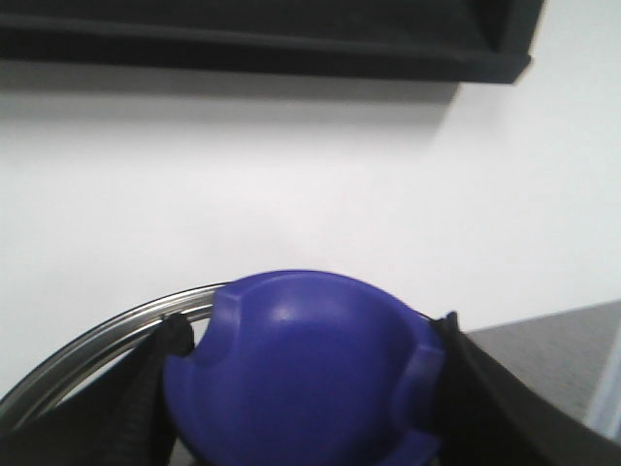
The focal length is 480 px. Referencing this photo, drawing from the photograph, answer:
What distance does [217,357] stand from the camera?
0.344 ft

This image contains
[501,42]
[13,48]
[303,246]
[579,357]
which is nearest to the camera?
[13,48]

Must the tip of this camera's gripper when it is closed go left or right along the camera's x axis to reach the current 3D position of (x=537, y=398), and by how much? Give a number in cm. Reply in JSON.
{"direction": "right", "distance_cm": 3.8}

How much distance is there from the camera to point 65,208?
1.147ft

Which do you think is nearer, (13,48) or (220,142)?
(13,48)

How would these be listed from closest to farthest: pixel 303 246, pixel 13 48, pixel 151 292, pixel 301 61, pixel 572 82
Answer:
pixel 13 48
pixel 301 61
pixel 151 292
pixel 303 246
pixel 572 82

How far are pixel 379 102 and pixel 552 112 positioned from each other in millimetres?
211

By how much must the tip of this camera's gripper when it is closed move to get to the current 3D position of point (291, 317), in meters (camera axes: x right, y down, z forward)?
(-0.004, -0.007, 0.002)

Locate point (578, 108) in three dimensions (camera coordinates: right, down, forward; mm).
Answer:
(288, -114, 521)

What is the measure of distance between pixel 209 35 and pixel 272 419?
243 millimetres

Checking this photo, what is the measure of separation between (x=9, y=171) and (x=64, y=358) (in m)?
0.228

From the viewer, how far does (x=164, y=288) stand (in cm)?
40.5

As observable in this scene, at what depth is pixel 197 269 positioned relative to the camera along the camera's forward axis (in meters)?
0.411

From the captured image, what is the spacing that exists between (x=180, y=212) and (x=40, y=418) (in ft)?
1.070

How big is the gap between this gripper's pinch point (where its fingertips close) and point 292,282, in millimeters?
17

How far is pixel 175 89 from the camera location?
0.350 metres

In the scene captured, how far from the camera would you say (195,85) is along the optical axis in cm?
35.5

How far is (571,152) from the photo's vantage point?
21.39 inches

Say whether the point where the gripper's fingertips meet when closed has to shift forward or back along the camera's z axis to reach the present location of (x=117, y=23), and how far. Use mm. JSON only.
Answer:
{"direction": "forward", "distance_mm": 147}

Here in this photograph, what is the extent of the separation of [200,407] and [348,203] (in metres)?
0.364

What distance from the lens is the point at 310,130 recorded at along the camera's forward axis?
1.332 ft

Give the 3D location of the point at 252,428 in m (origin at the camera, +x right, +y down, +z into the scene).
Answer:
(-0.012, 0.044, 0.098)

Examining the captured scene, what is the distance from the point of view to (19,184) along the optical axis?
0.332 metres

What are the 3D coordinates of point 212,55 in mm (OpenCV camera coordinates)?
(-60, -97, 295)

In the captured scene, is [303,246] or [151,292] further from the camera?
[303,246]

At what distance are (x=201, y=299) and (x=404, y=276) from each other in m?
0.361

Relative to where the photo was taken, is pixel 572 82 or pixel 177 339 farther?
pixel 572 82
